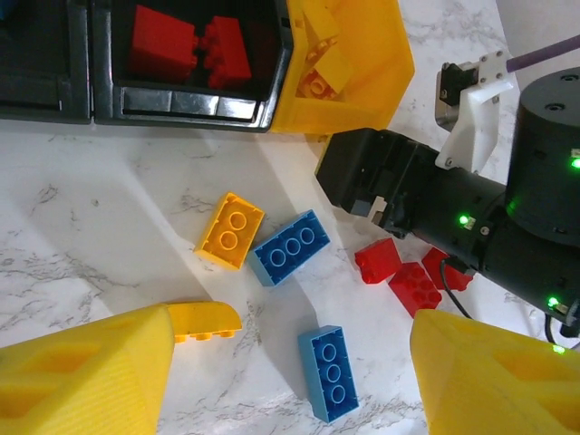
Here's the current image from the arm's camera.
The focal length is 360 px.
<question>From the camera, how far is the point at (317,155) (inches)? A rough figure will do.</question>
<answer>13in from the camera.</answer>
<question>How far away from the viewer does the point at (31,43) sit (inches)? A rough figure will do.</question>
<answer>Roughly 9in from the viewpoint.</answer>
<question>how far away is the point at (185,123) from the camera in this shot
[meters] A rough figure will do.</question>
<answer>0.24m from the camera.</answer>
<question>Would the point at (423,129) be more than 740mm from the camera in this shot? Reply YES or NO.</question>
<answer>NO</answer>
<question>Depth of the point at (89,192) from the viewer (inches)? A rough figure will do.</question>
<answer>About 9in.</answer>
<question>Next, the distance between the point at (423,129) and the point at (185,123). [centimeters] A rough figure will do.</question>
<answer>About 29cm apart.</answer>
